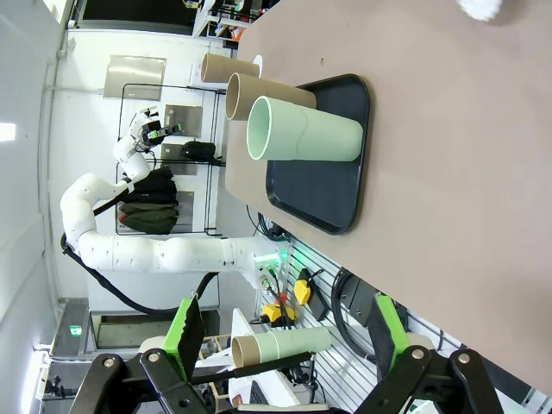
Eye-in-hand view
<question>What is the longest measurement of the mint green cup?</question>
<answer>Roughly 17.2cm</answer>
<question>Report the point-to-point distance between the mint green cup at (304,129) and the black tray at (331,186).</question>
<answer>Roughly 16.0cm</answer>
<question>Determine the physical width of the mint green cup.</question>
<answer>Roughly 7.3cm</answer>
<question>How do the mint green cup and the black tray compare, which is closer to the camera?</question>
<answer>The mint green cup</answer>
